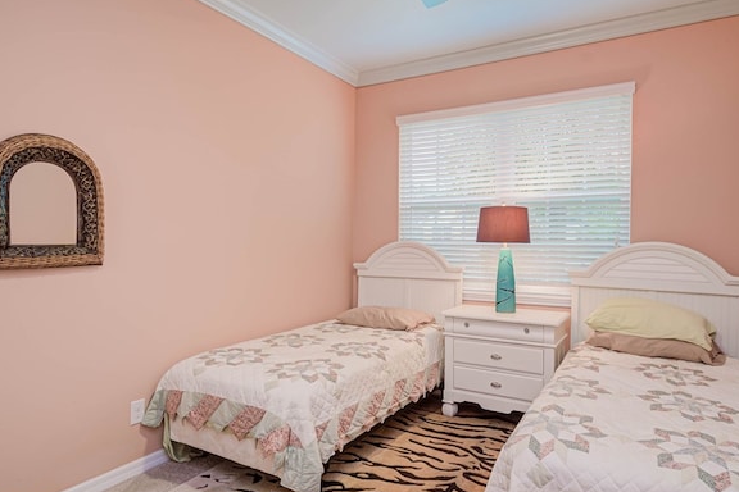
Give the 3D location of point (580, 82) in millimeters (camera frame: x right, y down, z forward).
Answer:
(1479, -1145, 3147)

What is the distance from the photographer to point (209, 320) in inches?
109

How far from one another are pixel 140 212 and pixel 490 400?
7.72ft

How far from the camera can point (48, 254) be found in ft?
6.60

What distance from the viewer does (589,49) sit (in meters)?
3.12

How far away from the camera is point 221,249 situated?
112 inches

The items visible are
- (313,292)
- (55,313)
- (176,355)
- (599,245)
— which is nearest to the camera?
(55,313)

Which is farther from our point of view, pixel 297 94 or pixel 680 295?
pixel 297 94

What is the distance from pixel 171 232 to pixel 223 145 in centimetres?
65

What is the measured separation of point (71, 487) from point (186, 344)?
2.66 feet

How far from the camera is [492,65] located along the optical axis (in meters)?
3.49

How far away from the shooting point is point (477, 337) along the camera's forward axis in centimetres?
301

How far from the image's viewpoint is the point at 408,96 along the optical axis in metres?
3.87

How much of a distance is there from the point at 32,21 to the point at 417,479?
8.90ft

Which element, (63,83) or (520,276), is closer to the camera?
(63,83)

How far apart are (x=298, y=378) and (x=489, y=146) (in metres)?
2.32

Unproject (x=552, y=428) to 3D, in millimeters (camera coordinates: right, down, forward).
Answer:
(627, 626, 1546)

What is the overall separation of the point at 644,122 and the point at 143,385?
3400 millimetres

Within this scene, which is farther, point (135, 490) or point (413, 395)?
point (413, 395)

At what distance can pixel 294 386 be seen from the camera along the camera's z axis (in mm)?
2083

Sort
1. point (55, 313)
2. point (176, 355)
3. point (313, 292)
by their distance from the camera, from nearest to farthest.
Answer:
point (55, 313)
point (176, 355)
point (313, 292)

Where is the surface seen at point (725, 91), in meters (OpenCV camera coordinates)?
(2.17, -0.94, 2.71)

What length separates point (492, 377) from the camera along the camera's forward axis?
2937 millimetres
